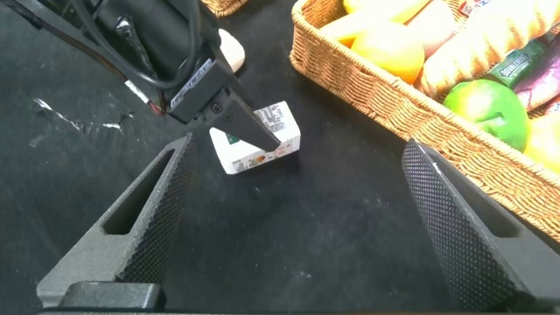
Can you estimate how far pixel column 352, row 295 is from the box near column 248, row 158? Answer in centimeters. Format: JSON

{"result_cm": 15.6}

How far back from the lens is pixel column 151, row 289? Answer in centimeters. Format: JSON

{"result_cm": 6.4}

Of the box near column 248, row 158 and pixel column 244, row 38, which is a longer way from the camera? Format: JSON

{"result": "pixel column 244, row 38"}

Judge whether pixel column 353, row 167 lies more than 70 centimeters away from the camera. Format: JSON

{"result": false}

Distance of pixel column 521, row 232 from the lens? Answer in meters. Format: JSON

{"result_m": 0.079}

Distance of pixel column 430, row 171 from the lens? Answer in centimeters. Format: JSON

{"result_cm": 10.5}

